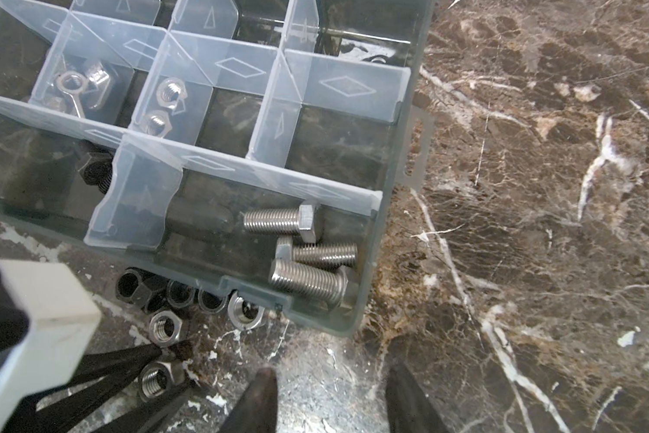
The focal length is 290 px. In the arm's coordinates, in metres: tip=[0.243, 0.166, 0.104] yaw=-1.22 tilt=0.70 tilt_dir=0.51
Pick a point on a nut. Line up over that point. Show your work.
Nut: at (166, 329)
Where the gripper would land: (348, 334)
Gap right in the image: about -0.124 m
Gap up in the image: about 0.002 m
Image right, in the arm's axes = (cos(yaw), sin(yaw)) = (cos(-1.22), sin(-1.22)) = (0.344, -0.939)
Image up, in the arm's axes = (-sin(yaw), cos(yaw)) = (0.939, 0.344)
Move = gap right * image right + gap up * image up = -0.124 * (0.344, -0.939) + 0.002 * (0.939, 0.344) = (-0.041, 0.117) m
New position = tip + move = (0.243, 0.166) + (-0.041, 0.117) = (0.202, 0.283) m
Length of the move = sqrt((-0.041)^2 + 0.117^2) = 0.124 m
Lined up before the move (within 0.02 m)? 0.124 >= 0.02, so no
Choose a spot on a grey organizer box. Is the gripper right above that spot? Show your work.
Grey organizer box: at (192, 58)
Where the gripper would land: (348, 334)
Gap right in the image: about -0.100 m
Gap up in the image: about 0.167 m
Image right, in the arm's axes = (cos(yaw), sin(yaw)) = (cos(-1.22), sin(-1.22)) = (0.344, -0.939)
Image up, in the arm's axes = (-sin(yaw), cos(yaw)) = (0.939, 0.344)
Move = gap right * image right + gap up * image up = -0.100 * (0.344, -0.939) + 0.167 * (0.939, 0.344) = (0.122, 0.151) m
New position = tip + move = (0.243, 0.166) + (0.122, 0.151) = (0.365, 0.317) m
Length of the move = sqrt(0.122^2 + 0.151^2) = 0.194 m
Lined up (within 0.02 m)? 0.194 >= 0.02, so no
